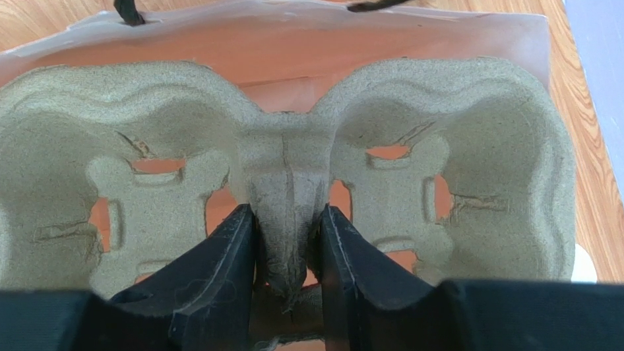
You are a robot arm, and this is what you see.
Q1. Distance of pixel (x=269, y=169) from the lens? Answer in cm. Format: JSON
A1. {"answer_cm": 12.8}

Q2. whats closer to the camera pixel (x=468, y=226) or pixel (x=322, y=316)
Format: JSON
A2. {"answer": "pixel (x=322, y=316)"}

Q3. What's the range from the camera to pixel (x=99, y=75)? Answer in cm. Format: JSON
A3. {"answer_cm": 12.4}

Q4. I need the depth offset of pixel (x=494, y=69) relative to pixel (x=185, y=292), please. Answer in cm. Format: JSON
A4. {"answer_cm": 7.3}

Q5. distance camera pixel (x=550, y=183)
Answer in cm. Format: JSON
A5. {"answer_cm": 15.7}

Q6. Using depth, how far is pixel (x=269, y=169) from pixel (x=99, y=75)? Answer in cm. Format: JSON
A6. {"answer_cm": 5.9}

